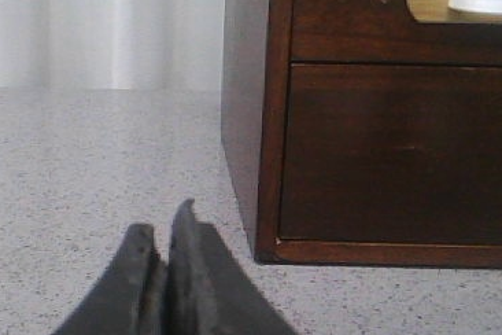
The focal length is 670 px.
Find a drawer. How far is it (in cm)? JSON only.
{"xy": [406, 154], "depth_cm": 36.4}
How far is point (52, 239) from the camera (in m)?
0.41
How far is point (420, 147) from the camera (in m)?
0.36
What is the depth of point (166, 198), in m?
0.48
